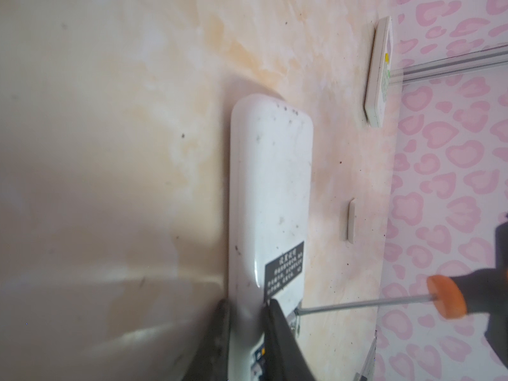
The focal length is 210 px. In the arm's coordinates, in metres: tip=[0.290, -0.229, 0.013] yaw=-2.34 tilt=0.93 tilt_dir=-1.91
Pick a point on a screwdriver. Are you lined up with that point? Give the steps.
Screwdriver: pixel (452, 297)
Where the gripper would land, going straight down: (244, 313)
Gap right in the picture ≈ 0.064 m
Gap up in the picture ≈ 0.004 m
Picture right, in the arm's axes = (cos(yaw), sin(yaw)) = (cos(-2.34), sin(-2.34)) = (-0.696, -0.718)
Picture up, in the arm's axes = (-sin(yaw), cos(yaw)) = (0.718, -0.696)
Move = gap right × picture right + gap up × picture up = 0.064 × (-0.696, -0.718) + 0.004 × (0.718, -0.696) = (-0.042, -0.049) m
Goal = tip + move = (0.290, -0.229) + (-0.042, -0.049) = (0.248, -0.278) m
Length of the move = √((-0.042)² + (-0.049)²) = 0.065 m
Lined up (within 0.02 m)? 0.065 ≥ 0.02, so no
